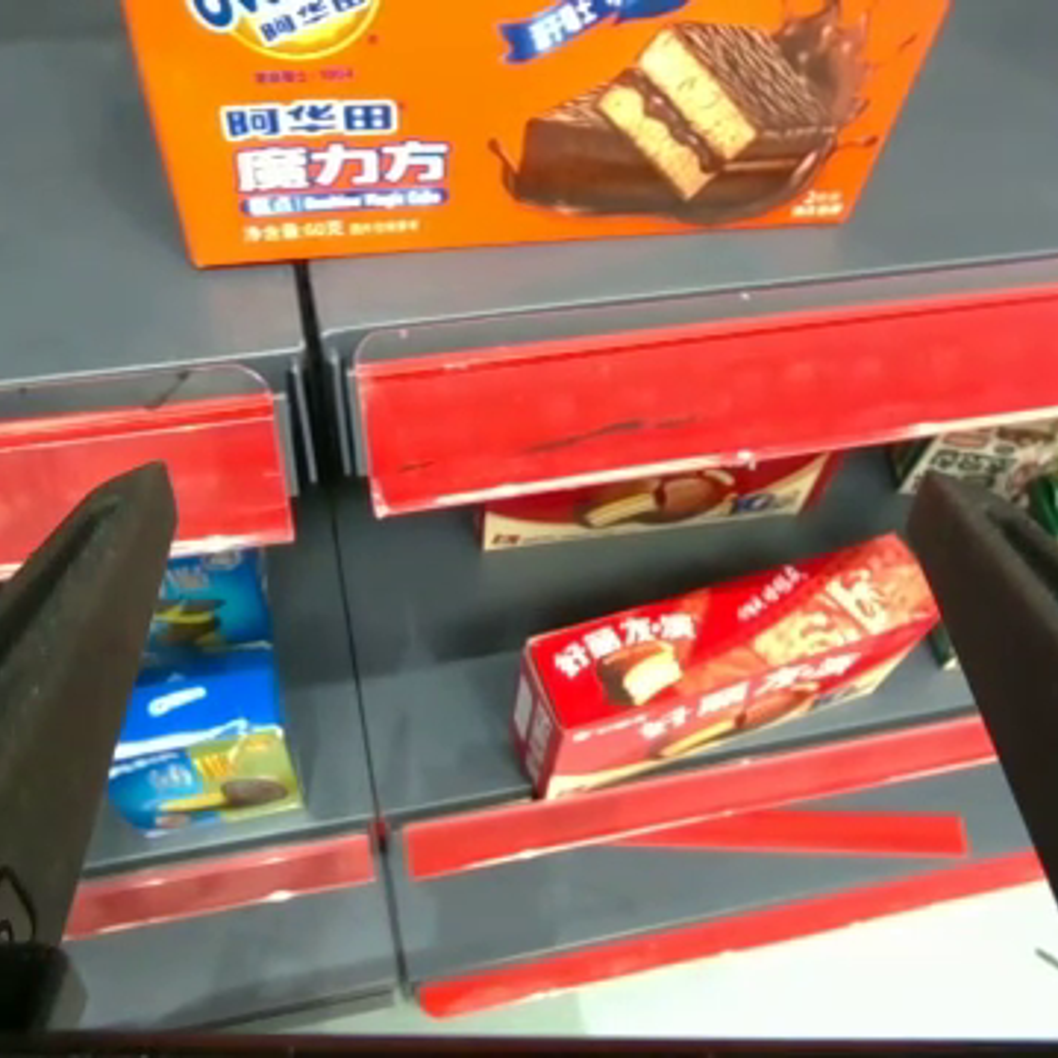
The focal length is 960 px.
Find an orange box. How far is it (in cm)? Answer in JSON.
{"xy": [530, 119], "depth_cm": 23.4}
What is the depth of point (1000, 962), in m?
0.97
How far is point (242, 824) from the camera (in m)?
0.58
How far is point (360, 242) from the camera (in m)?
0.26
